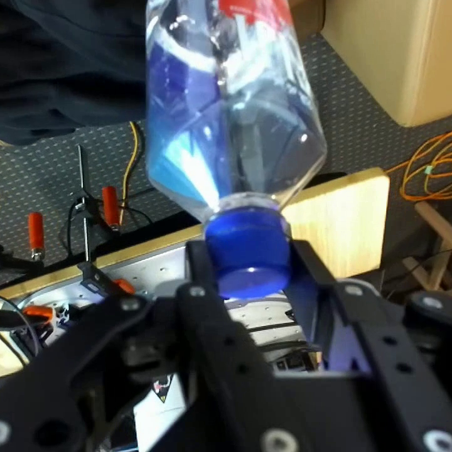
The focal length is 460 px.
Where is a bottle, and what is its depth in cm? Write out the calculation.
Pixel: (234, 119)
Edge pixels: (146, 149), (326, 149)
Apparent size = 326 - 146 = 180 px
Actual size ≈ 7.1 cm
Distance = focal length × actual size / apparent size = 460 × 7.1 / 180 = 18.1 cm
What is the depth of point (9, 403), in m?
0.086
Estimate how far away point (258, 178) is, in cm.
16.5
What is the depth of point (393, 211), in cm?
187.6
